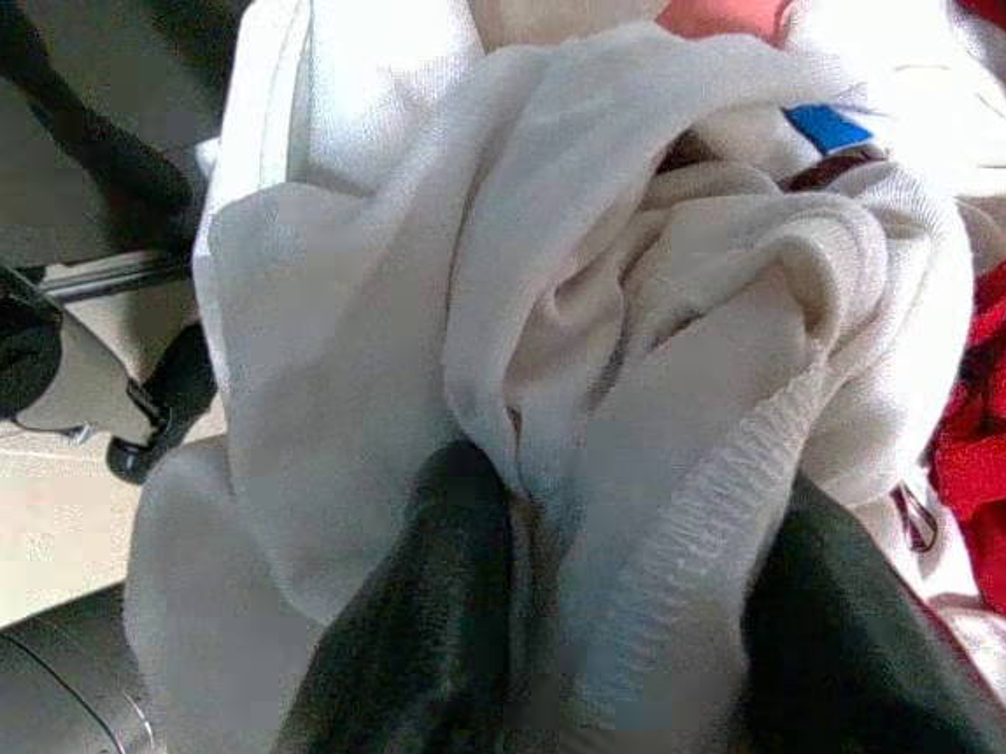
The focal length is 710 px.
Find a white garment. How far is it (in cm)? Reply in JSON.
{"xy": [642, 337], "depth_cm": 8.2}
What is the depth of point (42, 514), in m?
0.746
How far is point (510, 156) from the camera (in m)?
0.098
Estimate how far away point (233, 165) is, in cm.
13.8
